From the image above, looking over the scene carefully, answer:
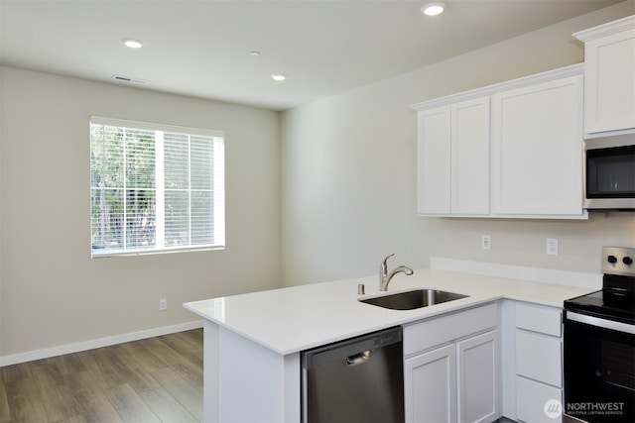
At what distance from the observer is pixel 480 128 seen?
2881mm

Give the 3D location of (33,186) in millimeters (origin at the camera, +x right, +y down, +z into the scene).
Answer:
(-2641, -230, 3799)

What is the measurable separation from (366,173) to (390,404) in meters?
2.61

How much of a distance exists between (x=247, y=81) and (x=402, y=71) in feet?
4.99

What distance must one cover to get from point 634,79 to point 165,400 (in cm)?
359

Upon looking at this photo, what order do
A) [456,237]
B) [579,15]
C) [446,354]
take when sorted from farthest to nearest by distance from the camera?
[456,237], [579,15], [446,354]

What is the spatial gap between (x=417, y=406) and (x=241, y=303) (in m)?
1.08

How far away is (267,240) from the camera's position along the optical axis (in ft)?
17.8

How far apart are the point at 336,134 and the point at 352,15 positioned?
198 cm

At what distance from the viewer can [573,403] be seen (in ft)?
7.14

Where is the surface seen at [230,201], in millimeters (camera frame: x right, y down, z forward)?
(-1077, -123, 5070)

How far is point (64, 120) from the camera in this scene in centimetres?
396

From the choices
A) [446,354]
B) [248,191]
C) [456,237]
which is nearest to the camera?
[446,354]

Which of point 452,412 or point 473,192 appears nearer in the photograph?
point 452,412

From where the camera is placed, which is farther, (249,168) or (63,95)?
(249,168)

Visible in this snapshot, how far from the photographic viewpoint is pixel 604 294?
7.89 feet

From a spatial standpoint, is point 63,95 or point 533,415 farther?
point 63,95

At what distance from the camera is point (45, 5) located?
8.26 ft

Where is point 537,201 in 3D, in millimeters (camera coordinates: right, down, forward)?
(1393, -63, 2592)

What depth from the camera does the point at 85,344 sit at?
13.3 ft

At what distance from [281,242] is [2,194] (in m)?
3.04

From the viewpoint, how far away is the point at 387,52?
3.31 m

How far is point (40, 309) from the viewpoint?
3.83 m
